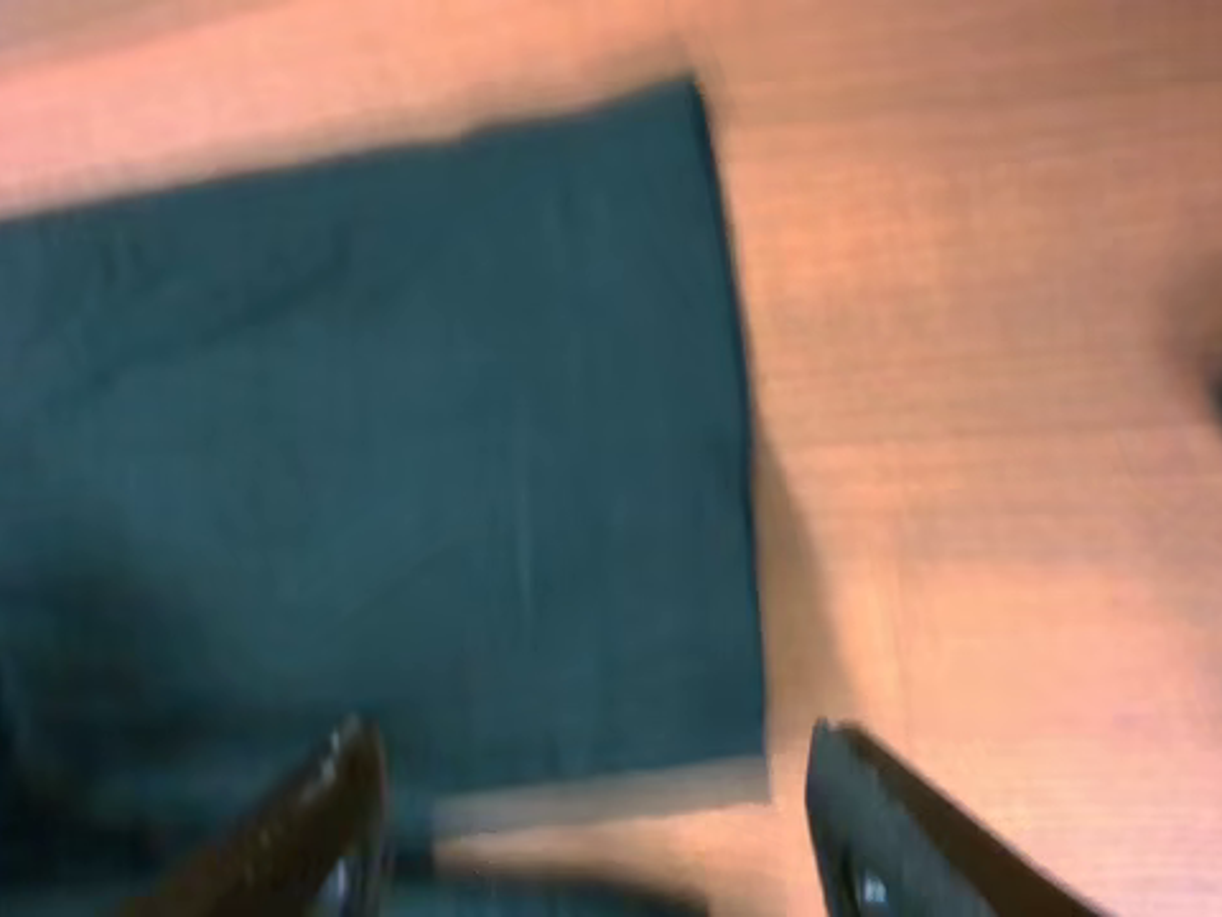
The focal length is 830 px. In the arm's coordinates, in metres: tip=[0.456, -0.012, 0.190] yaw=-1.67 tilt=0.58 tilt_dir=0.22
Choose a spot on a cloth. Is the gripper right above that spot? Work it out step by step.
Cloth: at (281, 434)
Going straight down, the gripper lands at: (734, 622)
Gap right in the image ≈ -0.187 m
Gap up in the image ≈ 0.073 m
Image right, in the arm's axes = (cos(yaw), sin(yaw)) = (cos(-1.67), sin(-1.67)) = (-0.099, -0.995)
Image up, in the arm's axes = (-sin(yaw), cos(yaw)) = (0.995, -0.099)
Move = gap right × image right + gap up × image up = -0.187 × (-0.099, -0.995) + 0.073 × (0.995, -0.099) = (0.091, 0.179) m
Target = tip + move = (0.456, -0.012) + (0.091, 0.179) = (0.547, 0.167) m
Length of the move = √(0.091² + 0.179²) = 0.201 m
Lined up (within 0.02 m)? 0.201 ≥ 0.02, so no
